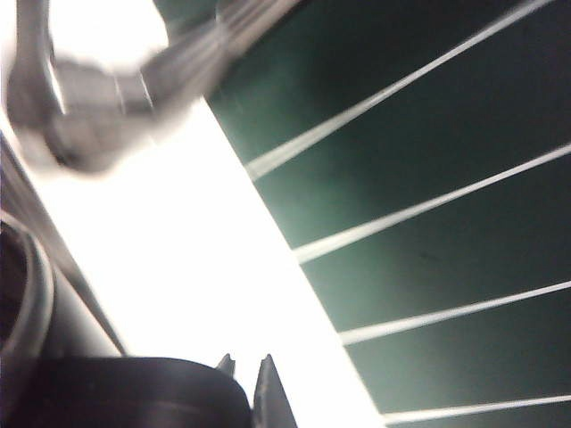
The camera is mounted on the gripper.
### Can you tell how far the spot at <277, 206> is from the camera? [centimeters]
31.3 centimeters

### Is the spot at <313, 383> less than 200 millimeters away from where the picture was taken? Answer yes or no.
No

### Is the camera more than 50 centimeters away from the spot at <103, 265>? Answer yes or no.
No

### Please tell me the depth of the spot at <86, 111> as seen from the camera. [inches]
7.4 inches

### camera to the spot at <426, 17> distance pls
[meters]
0.233 meters

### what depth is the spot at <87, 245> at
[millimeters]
253 millimeters

